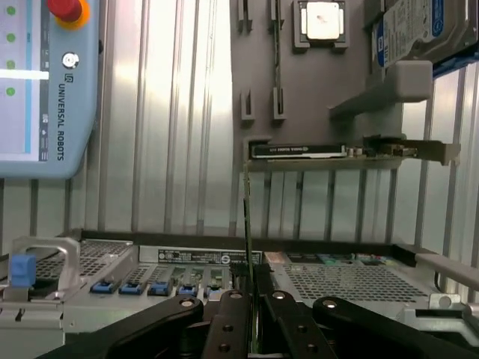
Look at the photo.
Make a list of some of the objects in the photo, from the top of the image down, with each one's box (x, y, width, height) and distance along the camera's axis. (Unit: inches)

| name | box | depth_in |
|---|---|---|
| grey plastic holder | [237, 0, 16, 33] | 13.4 |
| grey plastic holder | [291, 0, 59, 54] | 13.4 |
| grey plastic holder | [269, 0, 15, 31] | 13.1 |
| grey plastic holder | [329, 61, 104, 59] | 8.5 |
| grey plastic holder | [272, 87, 15, 39] | 12.9 |
| grey plastic holder | [240, 90, 15, 37] | 13.5 |
| black solid state drive | [251, 144, 96, 15] | 11.2 |
| grey plastic holder | [9, 236, 73, 56] | 8.6 |

